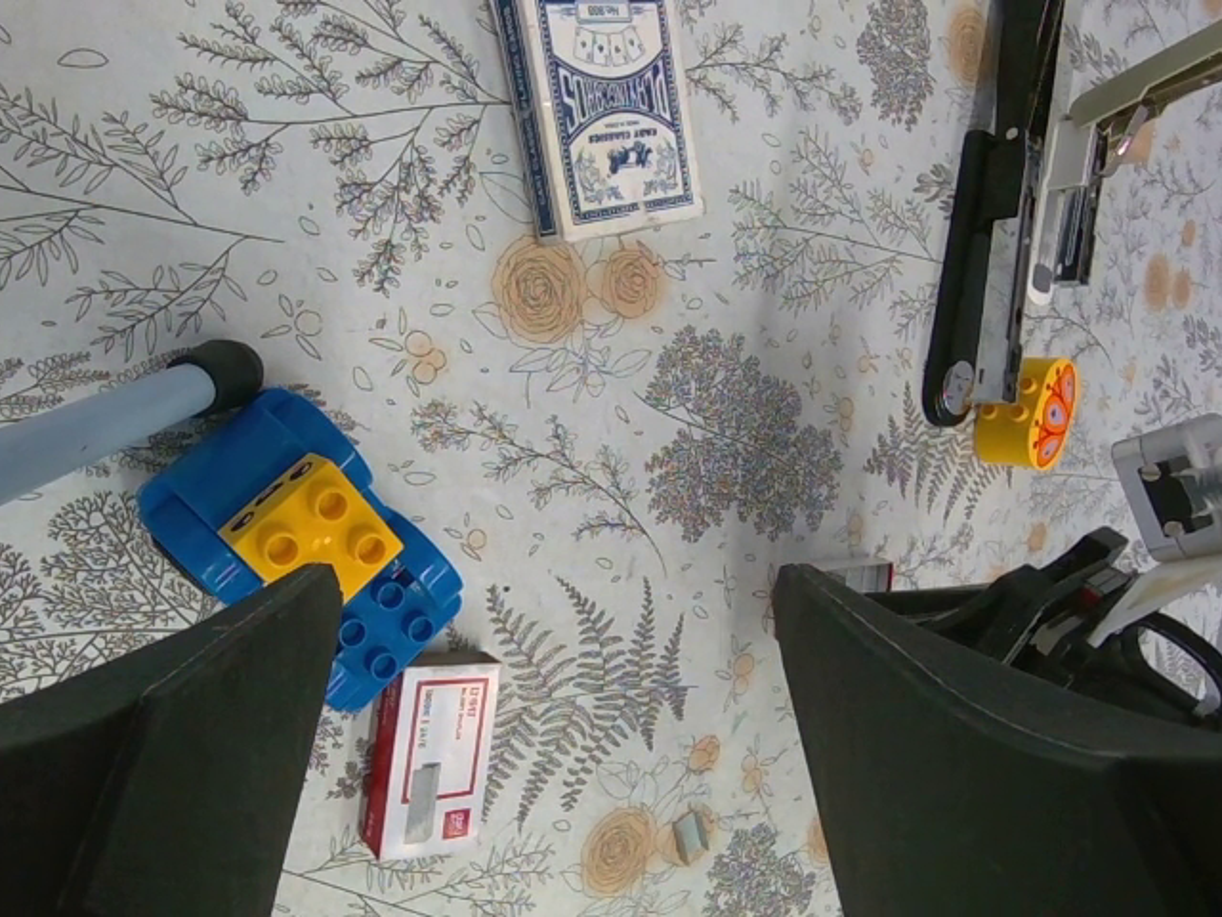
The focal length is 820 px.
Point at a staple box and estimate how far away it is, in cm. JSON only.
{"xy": [436, 705], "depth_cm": 27.7}
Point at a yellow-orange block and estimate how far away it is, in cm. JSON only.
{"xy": [308, 524], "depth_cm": 20.4}
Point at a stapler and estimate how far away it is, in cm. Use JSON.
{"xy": [1037, 163], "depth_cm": 41.4}
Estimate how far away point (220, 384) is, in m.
0.22
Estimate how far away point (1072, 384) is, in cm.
45.4
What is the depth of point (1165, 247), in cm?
56.4
